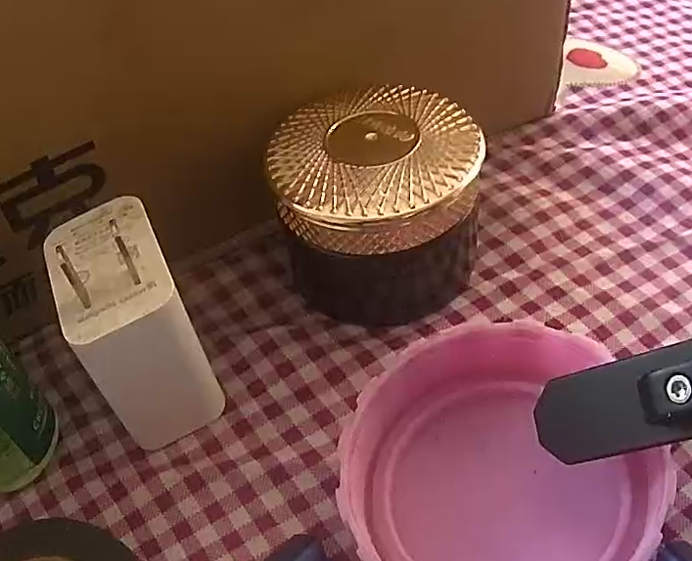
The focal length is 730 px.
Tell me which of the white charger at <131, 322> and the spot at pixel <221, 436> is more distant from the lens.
The spot at pixel <221, 436>, it's more distant.
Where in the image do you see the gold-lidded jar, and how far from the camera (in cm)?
<378, 190>, 17.4 cm
